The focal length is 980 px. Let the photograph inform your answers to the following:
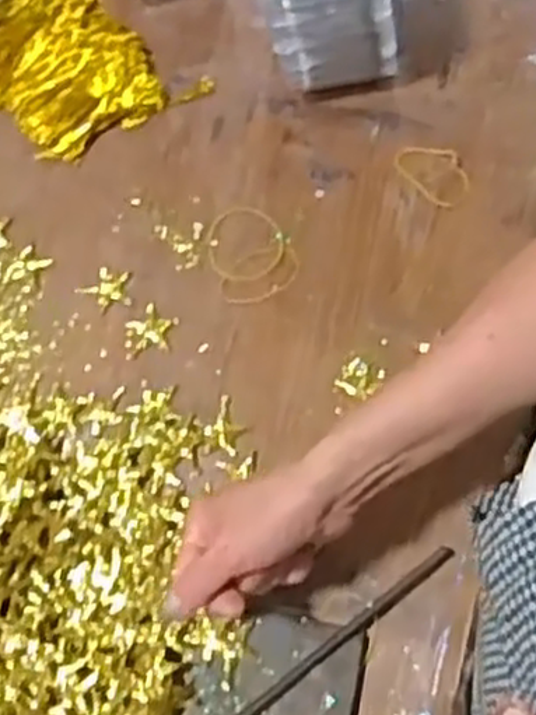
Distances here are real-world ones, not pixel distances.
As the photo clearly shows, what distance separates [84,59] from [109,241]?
5.54 inches

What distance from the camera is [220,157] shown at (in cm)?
71.8

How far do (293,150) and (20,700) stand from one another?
412mm

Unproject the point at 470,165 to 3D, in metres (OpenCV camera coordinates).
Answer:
(0.144, -0.136, 0.690)

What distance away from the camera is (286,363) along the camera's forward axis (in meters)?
0.664

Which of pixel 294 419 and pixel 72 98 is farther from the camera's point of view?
pixel 72 98

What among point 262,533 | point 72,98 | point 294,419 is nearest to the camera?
point 262,533

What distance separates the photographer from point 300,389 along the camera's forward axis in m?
0.658

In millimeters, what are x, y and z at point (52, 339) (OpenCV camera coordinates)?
(-149, -13, 680)

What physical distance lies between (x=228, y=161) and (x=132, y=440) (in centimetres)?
21.7

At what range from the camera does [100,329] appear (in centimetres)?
68.2

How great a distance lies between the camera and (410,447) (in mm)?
505

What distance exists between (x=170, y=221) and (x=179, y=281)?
4.6cm

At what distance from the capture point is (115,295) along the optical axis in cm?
68.6

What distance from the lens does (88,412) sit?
26.07 inches

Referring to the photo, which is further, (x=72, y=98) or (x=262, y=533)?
(x=72, y=98)

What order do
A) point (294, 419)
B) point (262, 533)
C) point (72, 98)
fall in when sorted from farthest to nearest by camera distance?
point (72, 98) > point (294, 419) > point (262, 533)

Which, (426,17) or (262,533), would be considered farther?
(426,17)

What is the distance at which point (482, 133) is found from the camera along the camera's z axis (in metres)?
0.696

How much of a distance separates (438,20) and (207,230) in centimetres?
23.5

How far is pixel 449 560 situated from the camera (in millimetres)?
617

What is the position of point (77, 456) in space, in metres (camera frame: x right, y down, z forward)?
(-0.126, 0.066, 0.649)

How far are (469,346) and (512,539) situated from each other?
20.0cm
